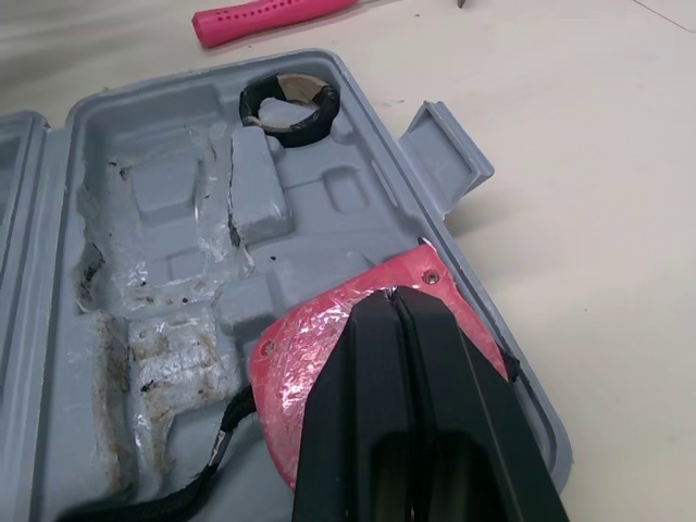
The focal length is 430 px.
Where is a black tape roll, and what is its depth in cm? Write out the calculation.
Position in the image: (300, 89)
Edges: (239, 110), (337, 110)
Size in the image = 337 − 239 = 98 px
Physical size ≈ 4.4 cm
Distance from the camera = focal length × physical size / size in the image = 430 × 4.4 / 98 = 19.3 cm
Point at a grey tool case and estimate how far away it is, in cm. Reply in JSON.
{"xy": [150, 261], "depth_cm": 16.1}
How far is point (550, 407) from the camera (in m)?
0.10
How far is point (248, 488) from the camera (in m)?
0.11
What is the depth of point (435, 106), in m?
0.15
